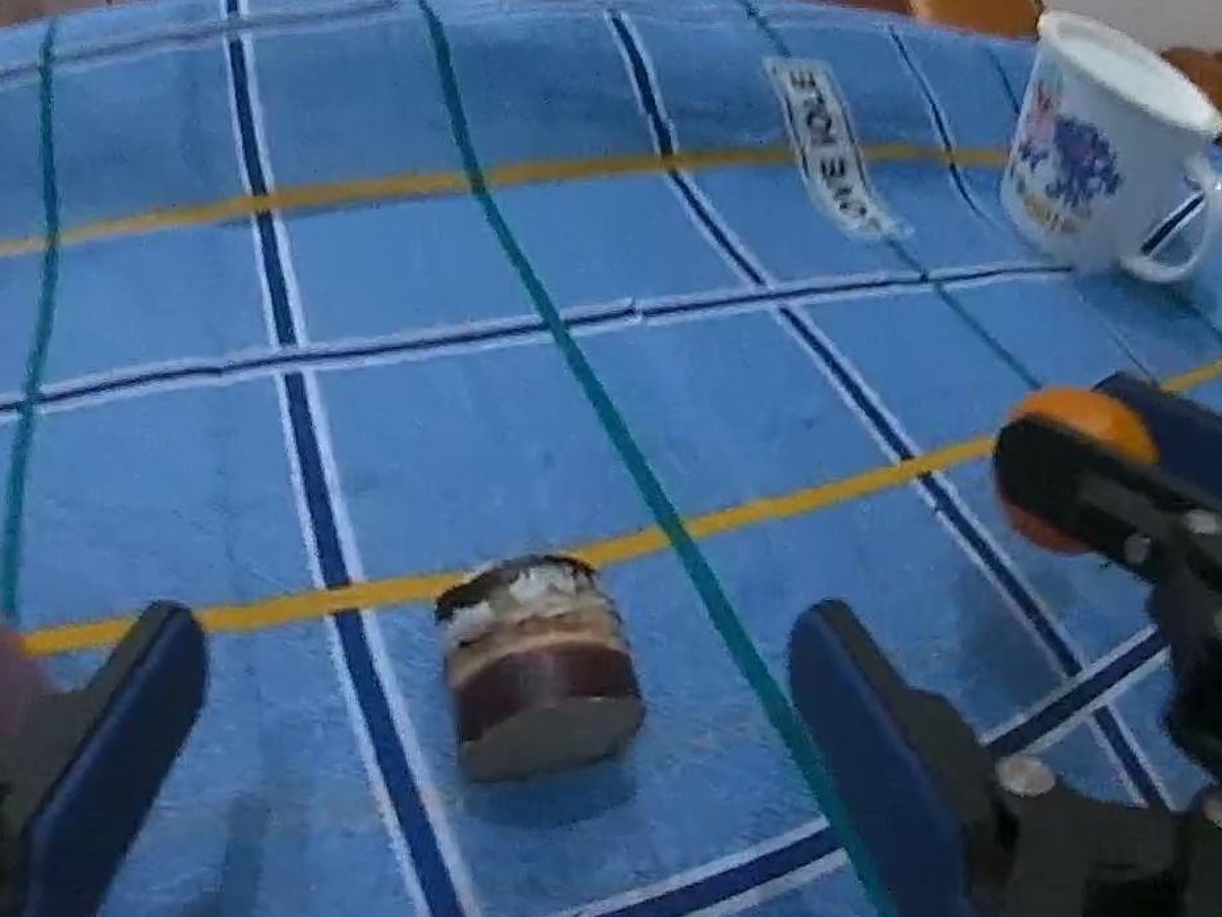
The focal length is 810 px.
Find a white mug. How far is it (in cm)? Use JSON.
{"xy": [1113, 125], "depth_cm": 24.3}
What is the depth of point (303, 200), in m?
0.27
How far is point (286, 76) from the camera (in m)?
0.27
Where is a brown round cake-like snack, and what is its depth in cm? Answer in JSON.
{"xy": [543, 690], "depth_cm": 12.2}
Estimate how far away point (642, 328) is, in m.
0.24
